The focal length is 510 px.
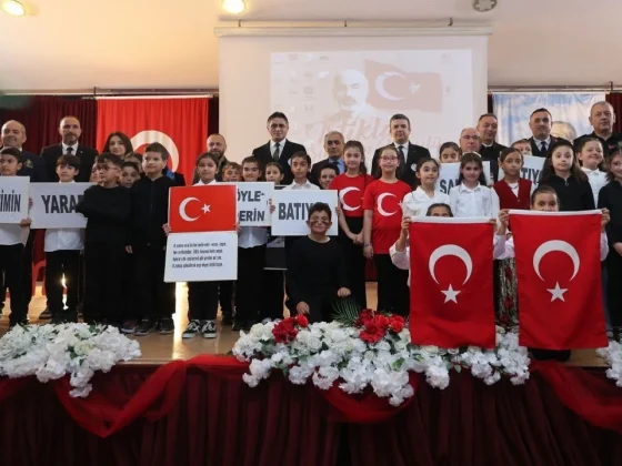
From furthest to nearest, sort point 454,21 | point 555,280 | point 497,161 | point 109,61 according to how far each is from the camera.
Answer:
point 109,61
point 454,21
point 497,161
point 555,280

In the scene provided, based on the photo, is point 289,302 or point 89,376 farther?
point 289,302

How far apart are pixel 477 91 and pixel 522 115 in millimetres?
2432

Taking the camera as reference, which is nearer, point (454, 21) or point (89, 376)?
point (89, 376)

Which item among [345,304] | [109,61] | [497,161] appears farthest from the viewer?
[109,61]

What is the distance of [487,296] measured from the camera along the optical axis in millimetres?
2682

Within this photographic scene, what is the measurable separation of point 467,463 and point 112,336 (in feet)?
6.69

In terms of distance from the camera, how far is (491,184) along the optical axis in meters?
3.82

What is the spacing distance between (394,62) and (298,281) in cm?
401

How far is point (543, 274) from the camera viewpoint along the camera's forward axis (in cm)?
266

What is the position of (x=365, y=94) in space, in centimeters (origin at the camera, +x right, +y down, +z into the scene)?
(71, -178, 650)

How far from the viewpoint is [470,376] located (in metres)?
2.62

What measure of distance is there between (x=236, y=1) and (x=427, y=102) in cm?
259

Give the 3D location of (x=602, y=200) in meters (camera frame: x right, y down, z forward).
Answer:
(2.07, -0.23, 3.47)

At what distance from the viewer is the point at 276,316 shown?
4.04m

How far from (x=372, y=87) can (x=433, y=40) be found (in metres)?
0.97

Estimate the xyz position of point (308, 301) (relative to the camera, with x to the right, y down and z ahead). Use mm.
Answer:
(-16, 472, 3501)

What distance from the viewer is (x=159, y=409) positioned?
2687 millimetres

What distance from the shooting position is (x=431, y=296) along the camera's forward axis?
2.73 metres

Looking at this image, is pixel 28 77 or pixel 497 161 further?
pixel 28 77

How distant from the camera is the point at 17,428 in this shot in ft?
9.44

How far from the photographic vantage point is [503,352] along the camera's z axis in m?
2.62

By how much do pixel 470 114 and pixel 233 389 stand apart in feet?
16.3
